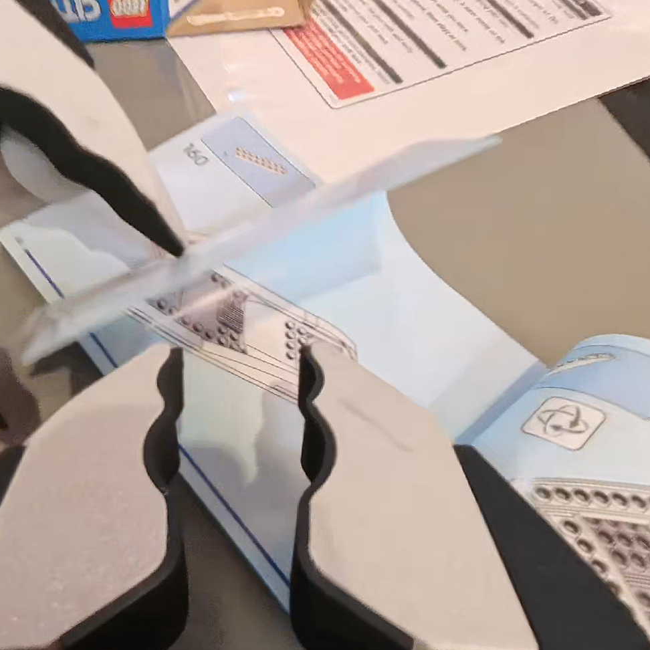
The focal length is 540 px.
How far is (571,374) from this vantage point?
0.559ft

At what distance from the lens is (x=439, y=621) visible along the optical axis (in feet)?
0.213

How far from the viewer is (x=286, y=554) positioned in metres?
0.159

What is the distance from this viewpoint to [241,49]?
0.965 ft

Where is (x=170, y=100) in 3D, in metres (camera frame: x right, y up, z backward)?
(-0.079, 0.108, -0.267)

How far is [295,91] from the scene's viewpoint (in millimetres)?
282

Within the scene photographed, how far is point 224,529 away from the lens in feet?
0.531

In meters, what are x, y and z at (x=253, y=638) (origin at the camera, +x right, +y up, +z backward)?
(-0.022, -0.092, -0.148)

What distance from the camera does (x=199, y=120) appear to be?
262mm

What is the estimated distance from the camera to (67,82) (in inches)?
5.87

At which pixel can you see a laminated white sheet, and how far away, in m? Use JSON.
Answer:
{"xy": [472, 0], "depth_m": 0.341}

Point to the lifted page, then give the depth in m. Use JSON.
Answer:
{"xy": [334, 205], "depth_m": 0.220}
